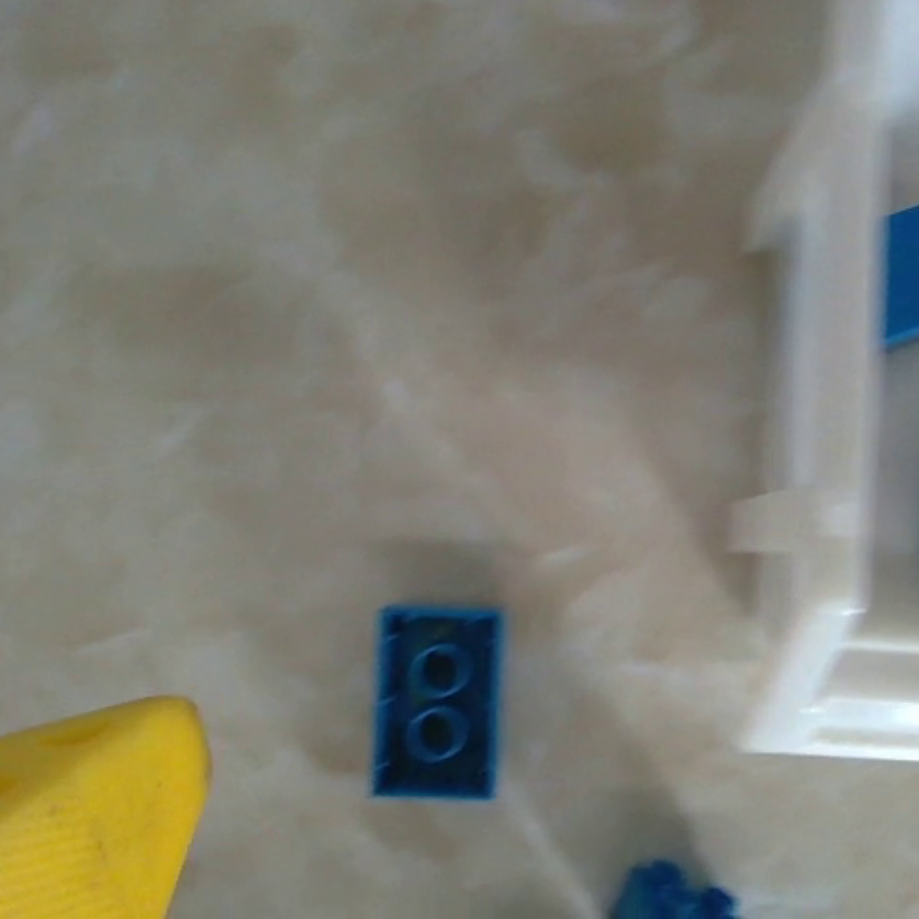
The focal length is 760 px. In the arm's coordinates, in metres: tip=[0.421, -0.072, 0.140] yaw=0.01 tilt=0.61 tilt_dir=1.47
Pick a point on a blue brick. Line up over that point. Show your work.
Blue brick: at (435, 701)
Spot straight below the gripper: (547, 647)
Gap right in the picture: about -0.030 m
Gap up in the picture: about -0.013 m
Picture right, in the arm's axes = (cos(yaw), sin(yaw)) = (cos(0.01), sin(0.01)) = (1.000, 0.010)
Picture up, in the arm's axes = (-sin(yaw), cos(yaw)) = (-0.010, 1.000)
Move = gap right * picture right + gap up * picture up = -0.030 * (1.000, 0.010) + (-0.013) * (-0.010, 1.000) = (-0.030, -0.013) m
New position = tip + move = (0.421, -0.072) + (-0.030, -0.013) = (0.391, -0.085) m
Length of the move = sqrt((-0.030)^2 + (-0.013)^2) = 0.033 m
Lined up already (within 0.02 m)? 0.033 >= 0.02, so no
